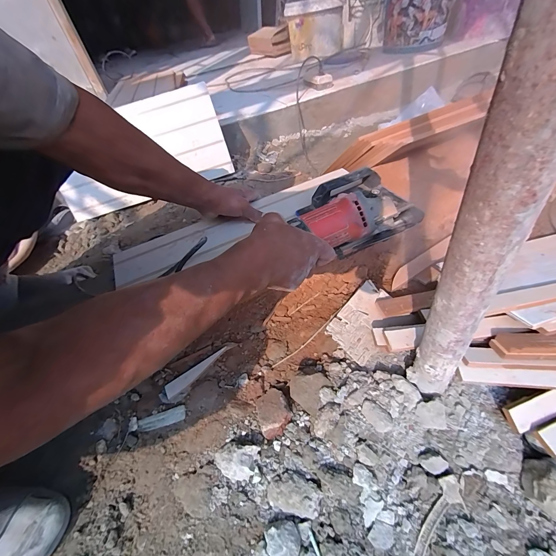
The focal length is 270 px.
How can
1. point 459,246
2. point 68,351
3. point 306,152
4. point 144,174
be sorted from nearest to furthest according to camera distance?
point 68,351 < point 459,246 < point 144,174 < point 306,152

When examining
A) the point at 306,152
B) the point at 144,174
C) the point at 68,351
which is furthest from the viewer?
the point at 306,152

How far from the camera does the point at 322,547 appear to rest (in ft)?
0.955

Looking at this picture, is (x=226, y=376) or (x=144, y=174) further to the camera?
(x=226, y=376)

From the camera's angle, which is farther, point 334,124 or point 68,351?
point 334,124

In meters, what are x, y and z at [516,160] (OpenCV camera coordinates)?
(0.123, -0.060, 0.141)

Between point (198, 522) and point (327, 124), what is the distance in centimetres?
121.3

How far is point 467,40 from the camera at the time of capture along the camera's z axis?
4.059 feet

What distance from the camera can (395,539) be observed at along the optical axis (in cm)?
29.5

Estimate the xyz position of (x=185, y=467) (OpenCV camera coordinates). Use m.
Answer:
(-0.122, 0.250, 0.363)

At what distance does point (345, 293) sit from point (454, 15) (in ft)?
5.018

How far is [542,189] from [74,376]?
11.30 inches

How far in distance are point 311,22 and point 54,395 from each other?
1848 mm

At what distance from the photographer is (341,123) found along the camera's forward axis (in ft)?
3.621

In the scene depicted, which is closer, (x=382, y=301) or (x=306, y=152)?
(x=382, y=301)

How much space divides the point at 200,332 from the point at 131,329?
5.8 cm

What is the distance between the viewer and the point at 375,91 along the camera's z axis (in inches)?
42.80

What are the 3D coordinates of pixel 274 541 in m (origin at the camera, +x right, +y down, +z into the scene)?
(-0.004, 0.274, 0.288)

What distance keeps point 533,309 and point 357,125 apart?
3.318ft

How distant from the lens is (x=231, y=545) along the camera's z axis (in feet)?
0.994

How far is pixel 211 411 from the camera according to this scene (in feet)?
1.315

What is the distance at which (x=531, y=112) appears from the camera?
0.125m

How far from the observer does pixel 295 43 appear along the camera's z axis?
1525mm
